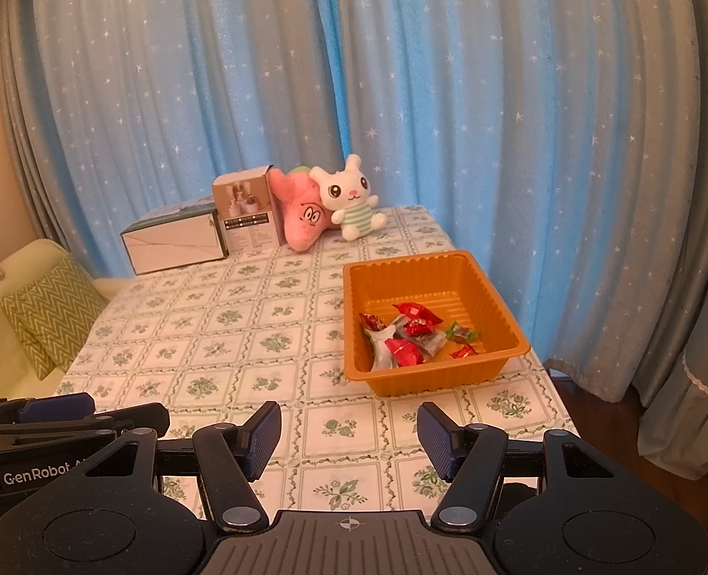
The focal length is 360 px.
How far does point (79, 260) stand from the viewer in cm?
140.5

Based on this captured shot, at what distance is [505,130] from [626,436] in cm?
115.7

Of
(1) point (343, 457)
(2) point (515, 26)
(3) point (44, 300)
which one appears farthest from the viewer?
(3) point (44, 300)

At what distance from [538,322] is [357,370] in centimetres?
103.0

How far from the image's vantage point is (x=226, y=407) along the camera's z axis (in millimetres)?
455

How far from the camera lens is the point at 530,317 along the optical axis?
1.146 metres

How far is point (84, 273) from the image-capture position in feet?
4.321

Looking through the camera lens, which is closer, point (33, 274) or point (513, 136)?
point (513, 136)

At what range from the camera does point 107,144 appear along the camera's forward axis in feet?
3.692

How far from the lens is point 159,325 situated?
25.41 inches

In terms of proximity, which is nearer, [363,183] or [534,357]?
[534,357]

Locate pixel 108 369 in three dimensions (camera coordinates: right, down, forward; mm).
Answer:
(-440, 138, 546)

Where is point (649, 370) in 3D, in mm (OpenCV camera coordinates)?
(1146, 287, 1069)

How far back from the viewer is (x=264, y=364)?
52.0 cm

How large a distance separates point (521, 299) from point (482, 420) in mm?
833

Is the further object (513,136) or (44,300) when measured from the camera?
(44,300)

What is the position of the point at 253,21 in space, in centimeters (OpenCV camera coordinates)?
(-27.9, -76.9, 82.8)

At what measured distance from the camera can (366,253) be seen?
78.4 cm

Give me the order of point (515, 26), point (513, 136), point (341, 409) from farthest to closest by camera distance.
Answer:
point (513, 136) → point (515, 26) → point (341, 409)

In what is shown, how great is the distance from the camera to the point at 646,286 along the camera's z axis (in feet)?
3.014

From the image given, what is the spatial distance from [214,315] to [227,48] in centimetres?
80.3

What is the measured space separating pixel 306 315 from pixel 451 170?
65.1cm
